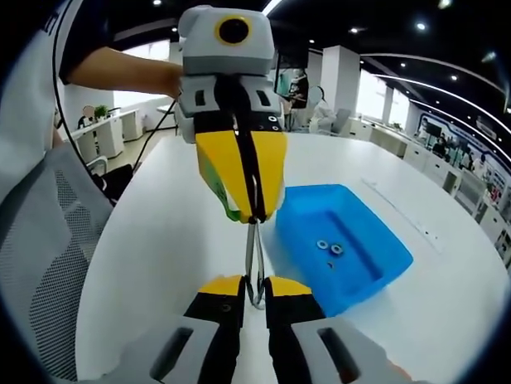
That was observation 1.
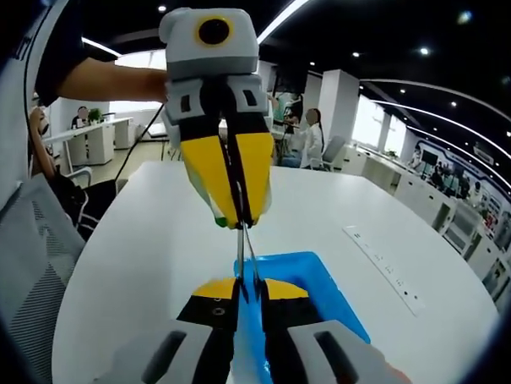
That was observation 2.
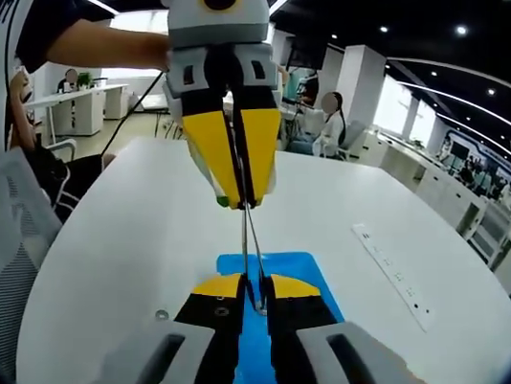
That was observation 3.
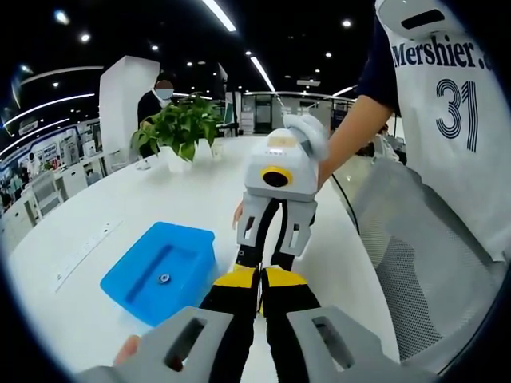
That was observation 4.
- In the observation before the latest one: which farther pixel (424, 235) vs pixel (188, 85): pixel (424, 235)
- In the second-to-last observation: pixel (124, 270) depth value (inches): 8.4
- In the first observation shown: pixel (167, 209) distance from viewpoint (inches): 10.1
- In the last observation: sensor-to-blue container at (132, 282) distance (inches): 6.9
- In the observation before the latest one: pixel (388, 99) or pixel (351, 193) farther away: pixel (388, 99)
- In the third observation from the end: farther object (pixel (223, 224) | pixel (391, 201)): pixel (391, 201)
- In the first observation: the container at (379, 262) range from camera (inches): 6.8
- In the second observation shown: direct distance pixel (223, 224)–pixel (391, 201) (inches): 36.0
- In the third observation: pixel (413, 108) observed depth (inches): 160.9
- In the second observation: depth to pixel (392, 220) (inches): 19.9
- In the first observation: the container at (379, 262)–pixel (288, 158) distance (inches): 14.3
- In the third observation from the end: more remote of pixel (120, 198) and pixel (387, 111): pixel (387, 111)
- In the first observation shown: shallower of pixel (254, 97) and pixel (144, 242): pixel (254, 97)
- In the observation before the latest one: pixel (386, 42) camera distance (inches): 96.3
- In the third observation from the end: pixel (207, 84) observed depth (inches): 5.0
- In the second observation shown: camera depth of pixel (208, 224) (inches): 13.6
